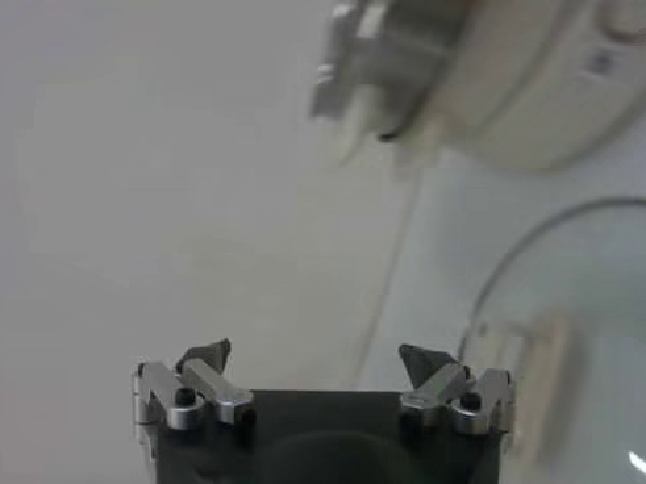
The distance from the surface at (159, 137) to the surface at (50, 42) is 0.211 meters.
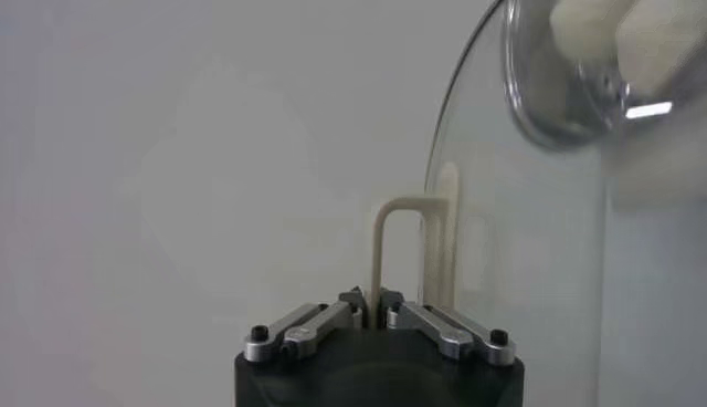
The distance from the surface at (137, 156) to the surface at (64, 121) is 0.125 meters.
